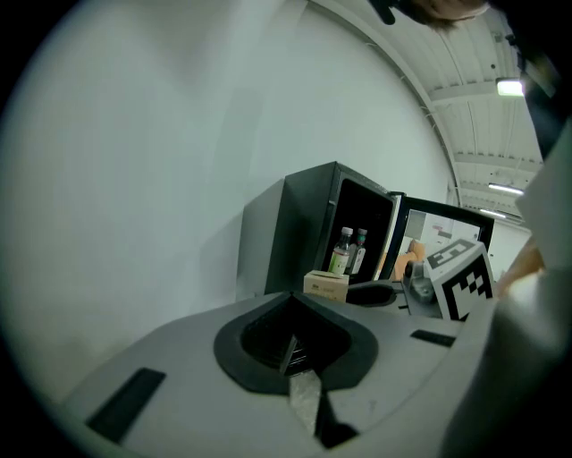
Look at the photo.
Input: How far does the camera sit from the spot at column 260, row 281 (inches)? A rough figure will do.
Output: It's roughly 28 in from the lens.
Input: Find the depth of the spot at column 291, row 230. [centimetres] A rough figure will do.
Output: Somewhere near 50 cm.
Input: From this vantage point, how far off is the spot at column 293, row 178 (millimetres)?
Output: It's 539 mm away.
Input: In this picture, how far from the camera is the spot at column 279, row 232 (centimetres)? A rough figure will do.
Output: Close to 61 cm.
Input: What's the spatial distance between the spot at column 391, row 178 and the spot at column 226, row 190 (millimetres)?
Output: I get 1241 mm.
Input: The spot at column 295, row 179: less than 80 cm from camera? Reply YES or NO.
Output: YES
